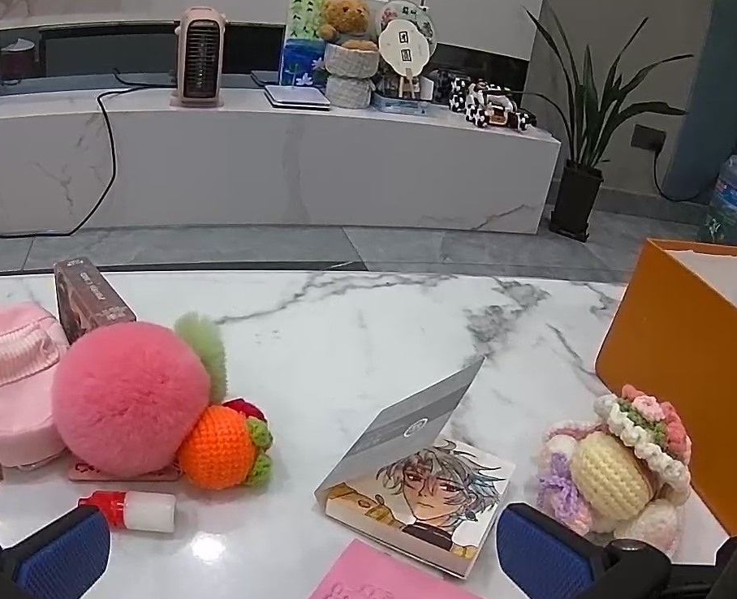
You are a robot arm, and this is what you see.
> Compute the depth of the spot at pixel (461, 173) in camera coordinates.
around 164 centimetres
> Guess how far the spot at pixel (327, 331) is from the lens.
around 45 centimetres
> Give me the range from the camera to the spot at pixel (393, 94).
around 159 centimetres
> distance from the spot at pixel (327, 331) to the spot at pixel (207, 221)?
around 114 centimetres
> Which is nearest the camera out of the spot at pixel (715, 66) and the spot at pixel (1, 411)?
the spot at pixel (1, 411)
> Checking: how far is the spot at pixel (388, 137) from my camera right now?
around 153 centimetres
